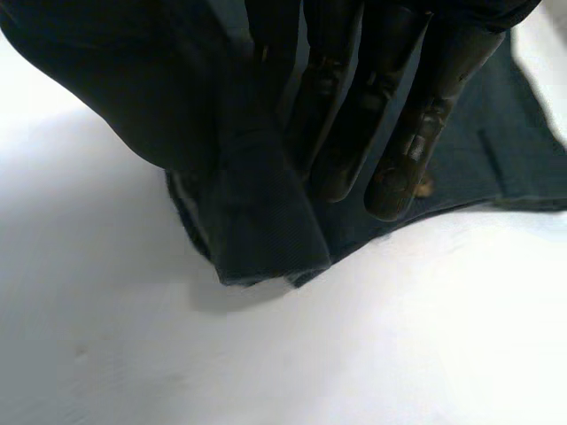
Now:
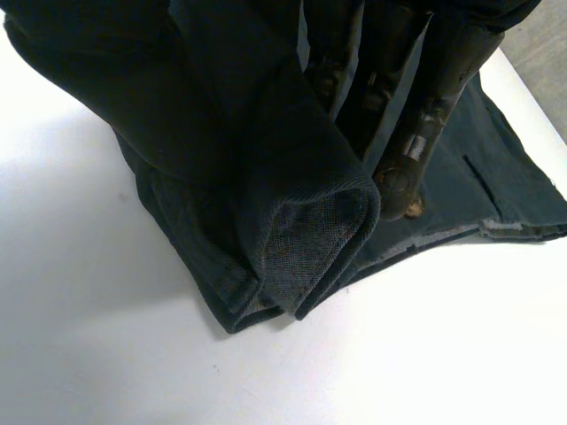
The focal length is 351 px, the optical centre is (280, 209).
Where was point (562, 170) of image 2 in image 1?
out of view
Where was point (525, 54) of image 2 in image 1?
out of view
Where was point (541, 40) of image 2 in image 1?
out of view
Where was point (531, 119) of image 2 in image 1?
out of view
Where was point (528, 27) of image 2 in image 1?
out of view
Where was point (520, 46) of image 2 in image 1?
out of view
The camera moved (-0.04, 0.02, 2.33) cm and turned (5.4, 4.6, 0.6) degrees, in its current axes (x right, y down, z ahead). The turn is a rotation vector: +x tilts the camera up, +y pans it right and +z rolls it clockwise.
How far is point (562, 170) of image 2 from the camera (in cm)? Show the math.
Match in image 1: out of view, so can't triangulate
Estimated depth: about 50.9 cm
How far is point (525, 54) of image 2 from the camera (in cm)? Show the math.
Match in image 1: out of view, so can't triangulate
Estimated depth: about 62.0 cm
